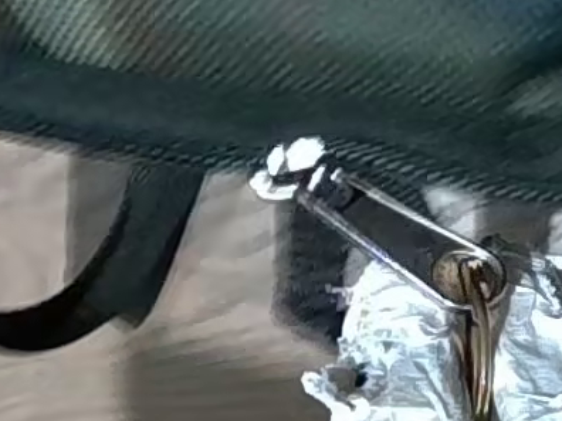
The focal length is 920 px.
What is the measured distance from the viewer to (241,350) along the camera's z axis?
1.045 ft

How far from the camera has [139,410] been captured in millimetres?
340

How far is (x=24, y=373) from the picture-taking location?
1.183 ft

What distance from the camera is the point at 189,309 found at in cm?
32.6

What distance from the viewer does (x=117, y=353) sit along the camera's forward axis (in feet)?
1.120

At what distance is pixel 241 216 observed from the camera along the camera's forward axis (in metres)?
0.313

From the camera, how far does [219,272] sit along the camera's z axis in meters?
0.319
